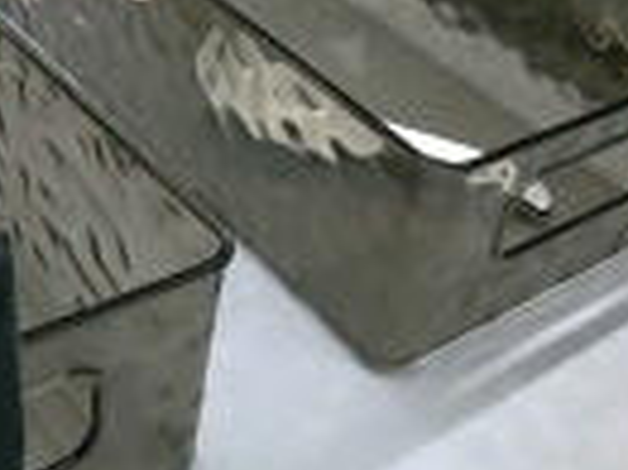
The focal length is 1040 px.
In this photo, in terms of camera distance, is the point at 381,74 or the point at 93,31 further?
the point at 381,74

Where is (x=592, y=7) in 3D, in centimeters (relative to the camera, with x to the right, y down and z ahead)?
(10.4, -8.5, 38.6)

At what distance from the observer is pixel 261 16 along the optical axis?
18.43 inches

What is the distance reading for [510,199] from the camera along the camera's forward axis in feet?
0.943

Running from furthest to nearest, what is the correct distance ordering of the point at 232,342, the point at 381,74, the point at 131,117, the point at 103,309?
the point at 381,74
the point at 131,117
the point at 232,342
the point at 103,309

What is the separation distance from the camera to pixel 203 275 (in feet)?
0.719

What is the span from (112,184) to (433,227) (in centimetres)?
8.4

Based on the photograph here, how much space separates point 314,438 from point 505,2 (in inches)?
8.44

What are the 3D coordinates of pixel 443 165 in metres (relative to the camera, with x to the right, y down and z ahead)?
(0.033, -0.018, 0.261)

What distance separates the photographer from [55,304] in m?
0.303

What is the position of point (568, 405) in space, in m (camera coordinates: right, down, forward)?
(0.076, 0.051, 0.311)

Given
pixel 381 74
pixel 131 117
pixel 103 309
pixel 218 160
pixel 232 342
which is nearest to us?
pixel 103 309

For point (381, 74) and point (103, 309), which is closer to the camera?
point (103, 309)

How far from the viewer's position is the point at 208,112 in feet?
1.093

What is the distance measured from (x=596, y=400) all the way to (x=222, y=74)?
0.494ft

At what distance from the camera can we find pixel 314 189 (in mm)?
302

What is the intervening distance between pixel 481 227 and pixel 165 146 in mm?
126

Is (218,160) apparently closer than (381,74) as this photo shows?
Yes

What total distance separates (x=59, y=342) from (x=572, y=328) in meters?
0.191

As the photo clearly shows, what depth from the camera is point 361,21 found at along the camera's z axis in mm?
479

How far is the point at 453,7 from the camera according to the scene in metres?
0.441

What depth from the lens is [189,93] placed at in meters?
0.338
